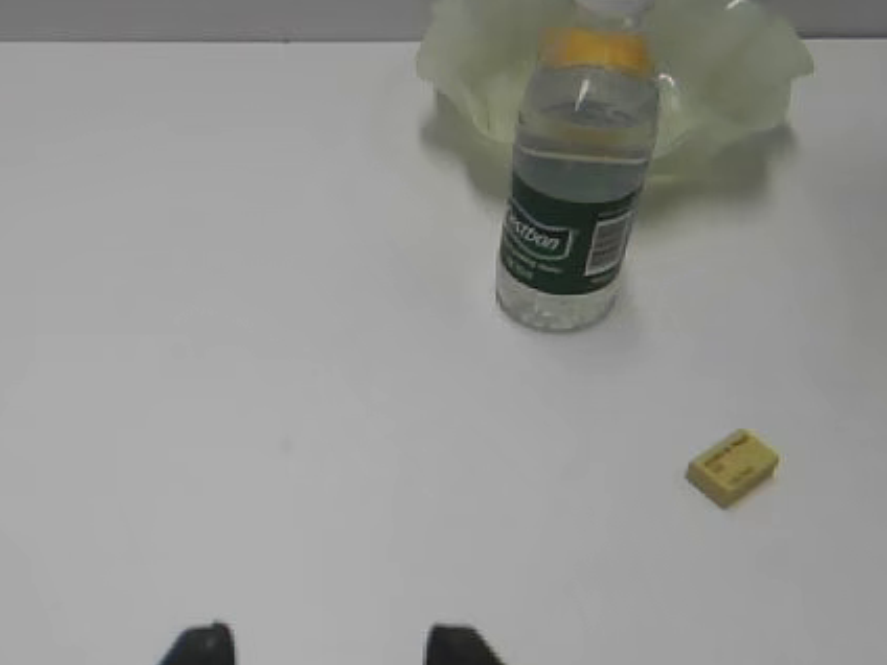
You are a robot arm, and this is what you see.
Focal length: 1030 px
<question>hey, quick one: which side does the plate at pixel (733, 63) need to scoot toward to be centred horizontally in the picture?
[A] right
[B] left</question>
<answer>B</answer>
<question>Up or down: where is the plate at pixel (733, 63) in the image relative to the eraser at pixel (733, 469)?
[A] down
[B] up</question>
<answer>B</answer>
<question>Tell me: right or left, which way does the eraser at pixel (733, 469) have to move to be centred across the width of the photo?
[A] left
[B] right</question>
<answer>A</answer>
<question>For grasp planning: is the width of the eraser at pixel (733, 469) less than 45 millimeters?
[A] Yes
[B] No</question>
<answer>A</answer>
